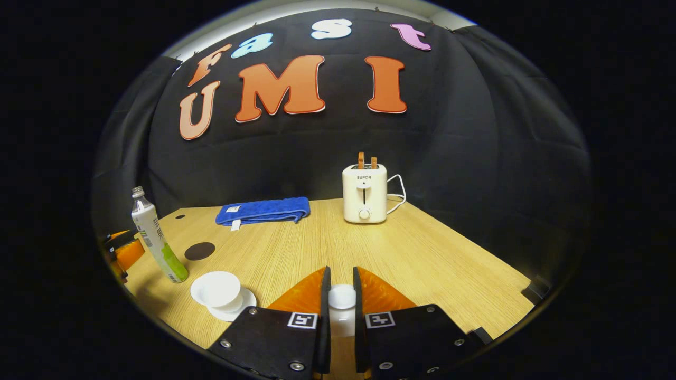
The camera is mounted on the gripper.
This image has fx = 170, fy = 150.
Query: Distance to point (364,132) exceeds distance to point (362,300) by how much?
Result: 0.502 m
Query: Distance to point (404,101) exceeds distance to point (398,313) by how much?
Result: 0.464 m
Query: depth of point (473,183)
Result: 0.509 m
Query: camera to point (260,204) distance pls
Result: 0.613 m
